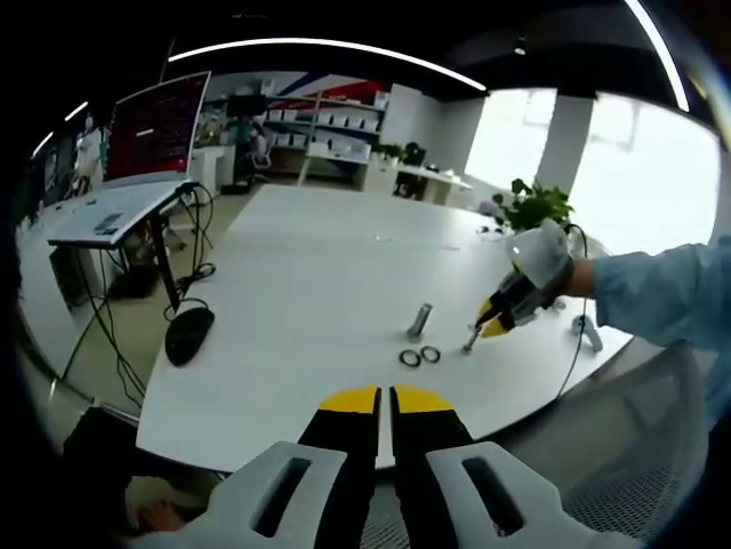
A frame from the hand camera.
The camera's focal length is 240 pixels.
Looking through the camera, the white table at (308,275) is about 48.7 centimetres away.
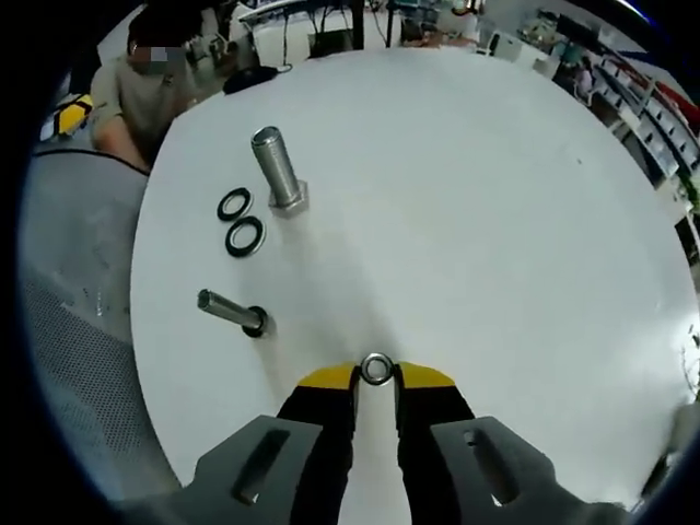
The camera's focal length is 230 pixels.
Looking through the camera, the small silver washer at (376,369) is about 12.3 centimetres away.
